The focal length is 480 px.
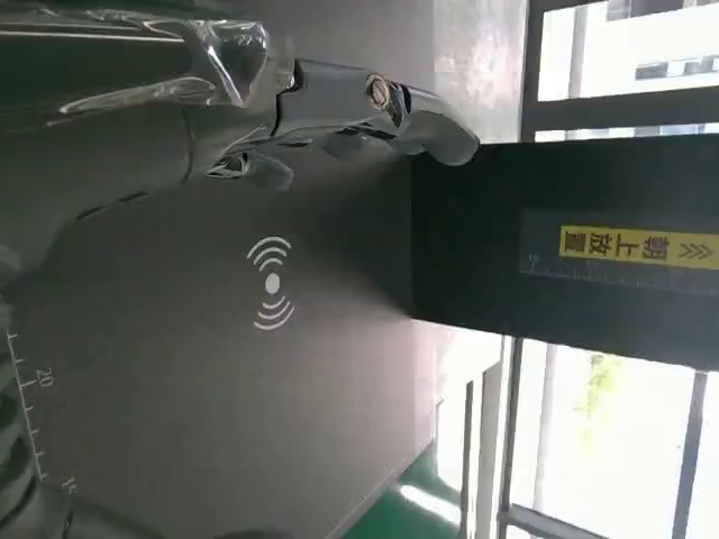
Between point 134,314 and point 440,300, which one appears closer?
point 134,314

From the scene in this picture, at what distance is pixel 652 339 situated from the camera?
27.4 cm

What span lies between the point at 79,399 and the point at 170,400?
0.04 meters

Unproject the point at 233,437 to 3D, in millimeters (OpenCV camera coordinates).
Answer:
(-60, 80, 226)

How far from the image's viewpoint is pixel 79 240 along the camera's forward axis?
0.16 meters

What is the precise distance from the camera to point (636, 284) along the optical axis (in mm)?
274

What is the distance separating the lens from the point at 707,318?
257 mm

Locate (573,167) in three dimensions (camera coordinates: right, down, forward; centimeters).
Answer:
(12.7, -6.1, 28.7)

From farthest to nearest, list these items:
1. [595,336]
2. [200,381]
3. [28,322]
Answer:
1. [595,336]
2. [200,381]
3. [28,322]

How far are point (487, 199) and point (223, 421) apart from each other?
21.5cm

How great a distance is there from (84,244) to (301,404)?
0.15 m

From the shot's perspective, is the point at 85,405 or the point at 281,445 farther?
the point at 281,445

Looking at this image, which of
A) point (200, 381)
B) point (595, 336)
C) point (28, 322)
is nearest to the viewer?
point (28, 322)

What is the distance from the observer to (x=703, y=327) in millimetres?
258

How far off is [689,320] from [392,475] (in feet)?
0.80

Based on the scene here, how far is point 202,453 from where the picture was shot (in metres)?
0.21

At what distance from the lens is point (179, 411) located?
19.7cm

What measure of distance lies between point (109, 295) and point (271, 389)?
105mm

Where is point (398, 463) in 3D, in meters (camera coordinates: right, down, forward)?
(0.032, 0.159, 0.394)

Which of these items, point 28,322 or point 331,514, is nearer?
point 28,322

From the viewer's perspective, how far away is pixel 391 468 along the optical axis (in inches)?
15.08

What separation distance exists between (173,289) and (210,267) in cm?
2.1

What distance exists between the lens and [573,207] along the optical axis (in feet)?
0.95
